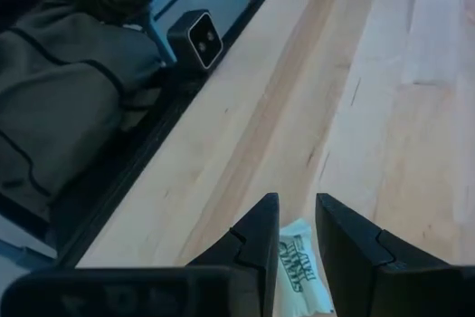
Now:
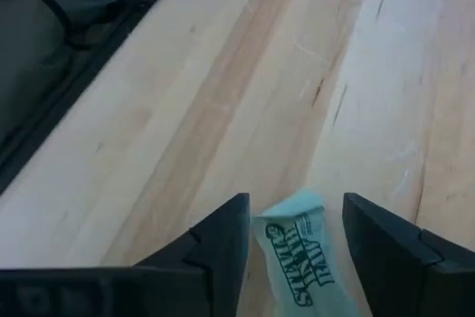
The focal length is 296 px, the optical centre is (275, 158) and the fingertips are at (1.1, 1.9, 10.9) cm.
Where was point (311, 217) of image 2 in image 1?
[303, 238]
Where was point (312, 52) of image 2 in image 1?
[307, 129]
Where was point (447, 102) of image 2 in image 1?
[394, 164]
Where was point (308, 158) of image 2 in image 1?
[303, 200]
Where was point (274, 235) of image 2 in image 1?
[280, 249]
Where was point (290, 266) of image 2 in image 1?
[290, 268]
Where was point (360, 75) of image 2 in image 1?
[339, 145]
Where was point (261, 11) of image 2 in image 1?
[274, 99]
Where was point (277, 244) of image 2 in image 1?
[282, 255]
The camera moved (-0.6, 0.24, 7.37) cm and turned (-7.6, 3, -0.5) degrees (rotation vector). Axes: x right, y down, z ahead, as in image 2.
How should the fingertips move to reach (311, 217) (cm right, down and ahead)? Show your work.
Same point in image 1: (303, 238)
Lens distortion: small
With the camera's turn undone = (303, 238) rotated by (7.6, -3, 0.5) degrees = (286, 197)
Parallax in x = 286 - 311 = -25 px
Pixels from centre = 286 - 275 = 11 px
Depth = (focal length × move right - pixels from centre × move ahead) / parallax = (296 × (-0.6) - 11 × 7.37) / (-25) = (-177.6 - 81.07) / (-25) = -258.67 / (-25) = 10.3 cm
Right of the camera = (x - centre x) × depth / focal length = (311 - 275) × 10.3 / 296 = 1.3 cm
Down from the camera = (y - centre y) × depth / focal length = (217 - 158) × 10.3 / 296 = 2.1 cm
From the fingertips = (right, down, depth) - fingertips = (1.3, 2.1, 10.3) - (1.1, 1.9, 10.9) = (0.2, 0.2, -0.6) cm
Would closing now pinch that exact spot? yes
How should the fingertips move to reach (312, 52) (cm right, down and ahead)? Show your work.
Same point in image 1: (307, 129)
Lens distortion: small
With the camera's turn undone = (307, 129) rotated by (7.6, -3, 0.5) degrees = (292, 89)
Parallax in y = 89 - 52 = 37 px
Pixels from centre = 89 - 158 = -69 px
Depth = (focal length × move down - pixels from centre × move ahead) / parallax = (296 × 0.24 - (-69) × 7.37) / 37 = (71.04 - (-508.53)) / 37 = 579.57 / 37 = 15.7 cm
Right of the camera = (x - centre x) × depth / focal length = (312 - 275) × 15.7 / 296 = 2.0 cm
Down from the camera = (y - centre y) × depth / focal length = (52 - 158) × 15.7 / 296 = -5.6 cm
From the fingertips = (right, down, depth) - fingertips = (2.0, -5.6, 15.7) - (1.1, 1.9, 10.9) = (0.9, -7.5, 4.8) cm
Would closing now pinch that exact spot? no
